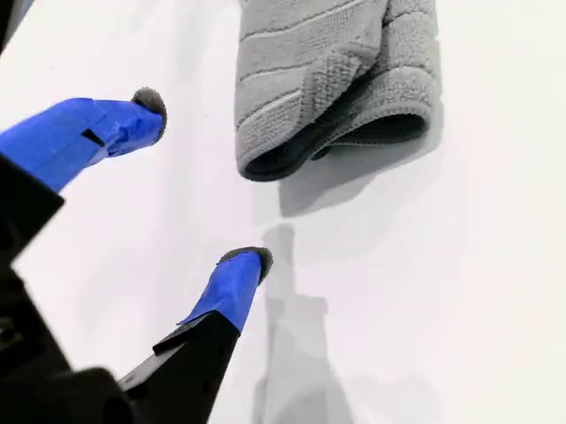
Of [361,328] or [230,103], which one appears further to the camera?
[230,103]

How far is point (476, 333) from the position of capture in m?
0.128

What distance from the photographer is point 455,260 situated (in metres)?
0.134

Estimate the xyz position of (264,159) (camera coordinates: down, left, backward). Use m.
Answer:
(-0.019, 0.008, -0.148)

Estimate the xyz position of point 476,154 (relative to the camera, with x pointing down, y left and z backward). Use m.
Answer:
(-0.019, -0.063, -0.134)

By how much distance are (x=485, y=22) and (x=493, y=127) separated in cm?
3.7

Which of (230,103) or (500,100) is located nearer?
(500,100)

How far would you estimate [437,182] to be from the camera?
140 mm

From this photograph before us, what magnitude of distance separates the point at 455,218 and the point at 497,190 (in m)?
0.015

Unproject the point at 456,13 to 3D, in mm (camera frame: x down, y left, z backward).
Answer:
(-71, -61, -144)

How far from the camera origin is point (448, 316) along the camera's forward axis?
0.133m

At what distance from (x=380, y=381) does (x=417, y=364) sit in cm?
1.5

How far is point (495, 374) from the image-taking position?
4.87 inches

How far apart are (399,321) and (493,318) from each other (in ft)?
0.098

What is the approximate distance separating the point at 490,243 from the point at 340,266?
5.4 cm

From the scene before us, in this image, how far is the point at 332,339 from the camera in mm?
152

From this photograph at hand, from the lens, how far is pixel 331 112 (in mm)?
145

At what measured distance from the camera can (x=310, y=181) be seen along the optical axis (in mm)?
167

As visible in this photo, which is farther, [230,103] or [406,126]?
[230,103]

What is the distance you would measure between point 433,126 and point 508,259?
5.2 centimetres

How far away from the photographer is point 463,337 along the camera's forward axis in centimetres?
13.0
